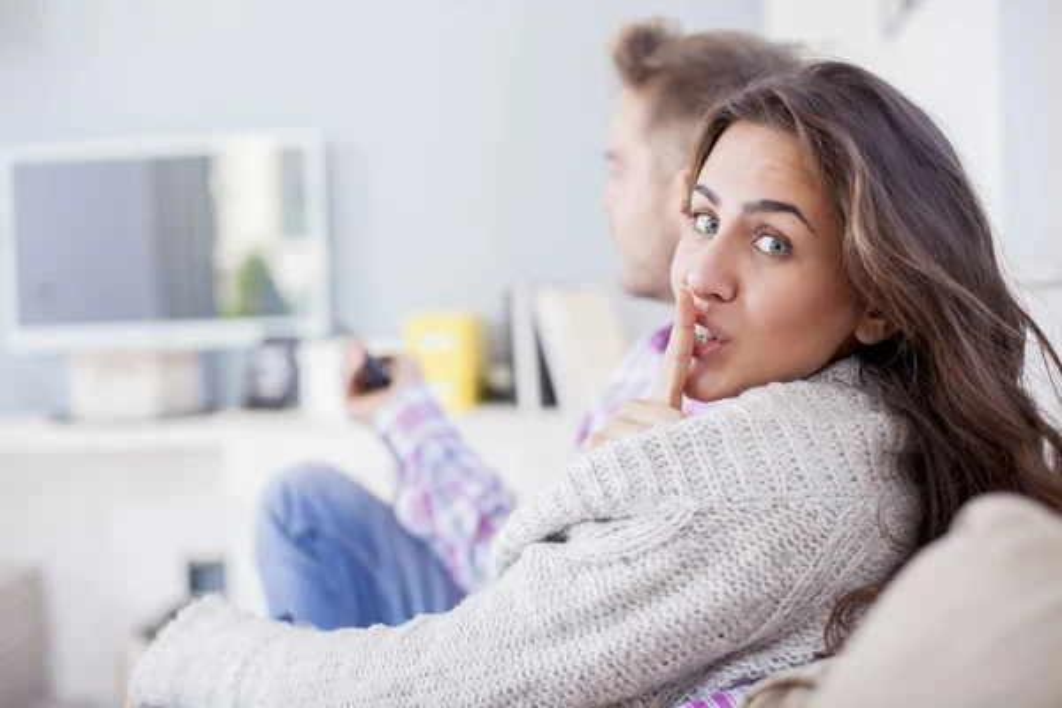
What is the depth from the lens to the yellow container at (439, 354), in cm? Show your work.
Opposite edges: (446, 310), (447, 409)
Real size across the view ≈ 20.3 cm
Size in the image = sqrt((447 - 446)^2 + (409 - 310)^2) = 99 px
Focal length ≈ 1150 px
Distance from the camera = focal length * real size / size in the image = 1150 * 20.3 / 99 = 235.8 cm
